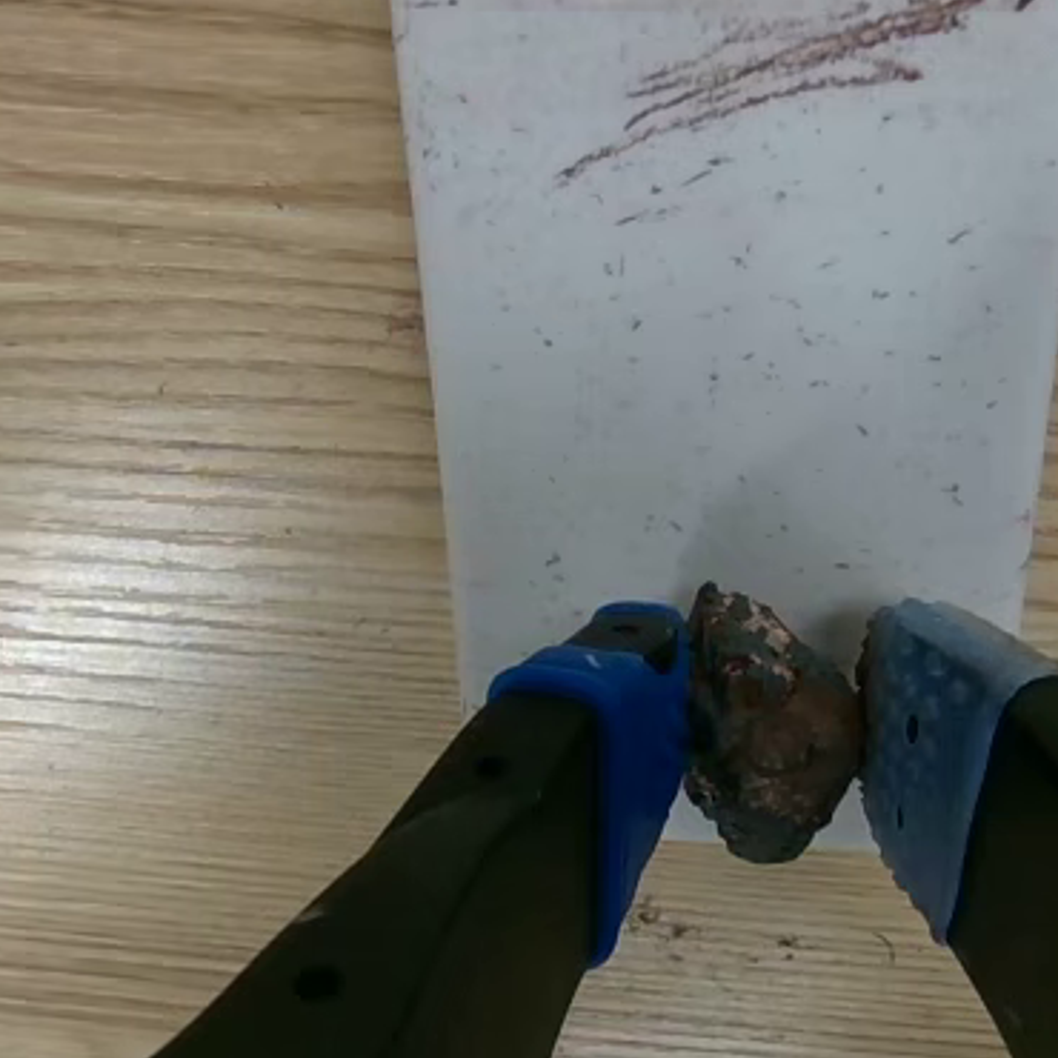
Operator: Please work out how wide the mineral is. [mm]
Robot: about 20 mm
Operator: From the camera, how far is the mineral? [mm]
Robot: about 129 mm
